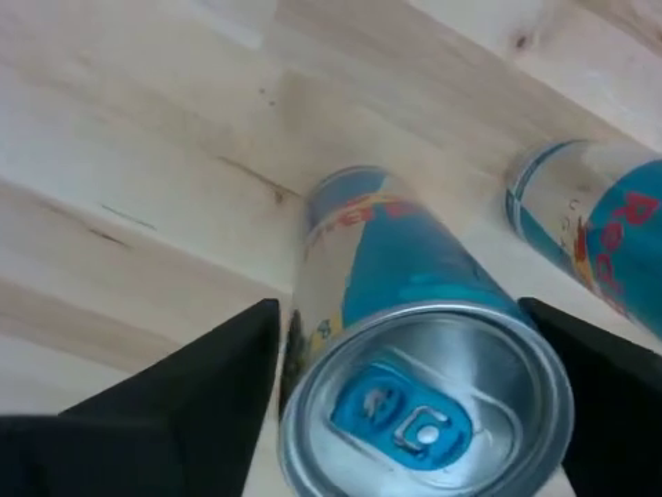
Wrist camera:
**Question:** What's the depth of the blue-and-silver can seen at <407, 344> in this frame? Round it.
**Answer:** 0.07 metres.

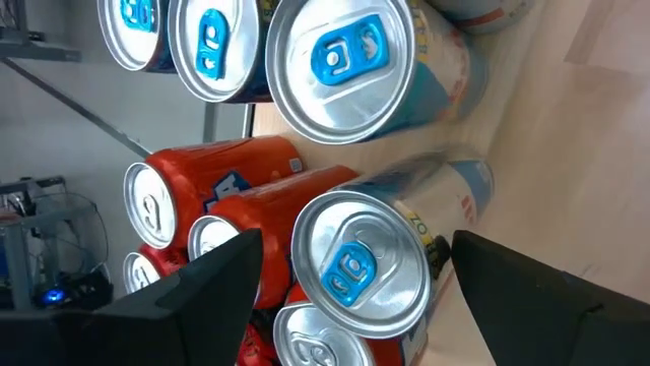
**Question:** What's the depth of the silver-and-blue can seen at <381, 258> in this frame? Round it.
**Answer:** 0.10 metres.

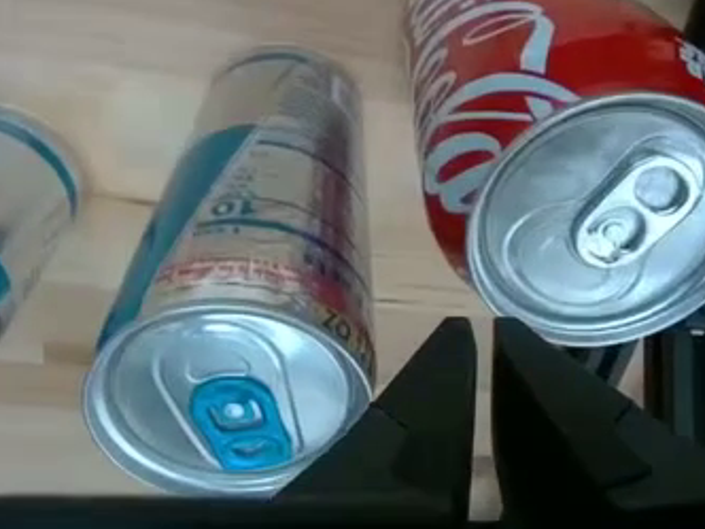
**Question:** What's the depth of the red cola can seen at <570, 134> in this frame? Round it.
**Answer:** 0.11 metres.

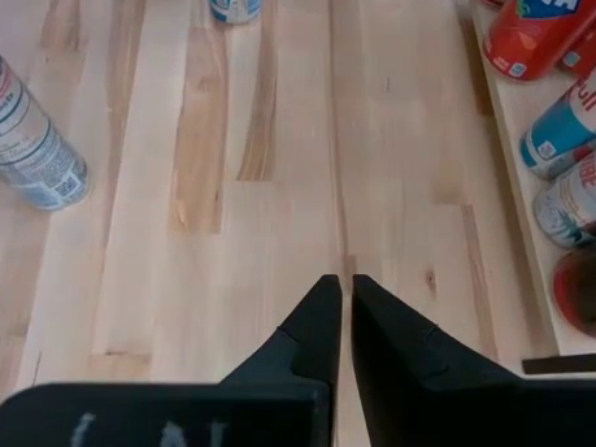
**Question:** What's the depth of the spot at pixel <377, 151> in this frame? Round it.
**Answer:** 0.38 metres.

